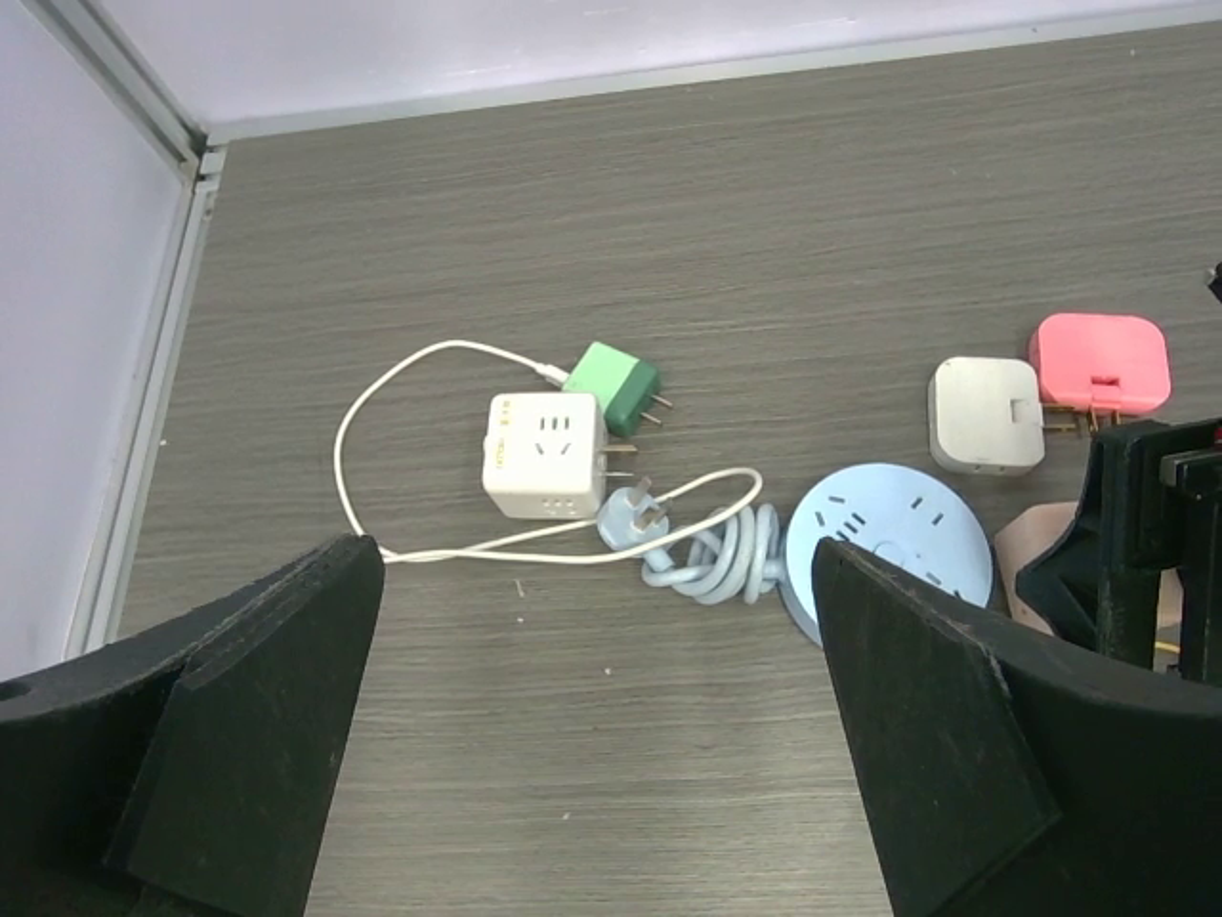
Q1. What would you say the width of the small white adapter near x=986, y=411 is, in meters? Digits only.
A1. 0.059

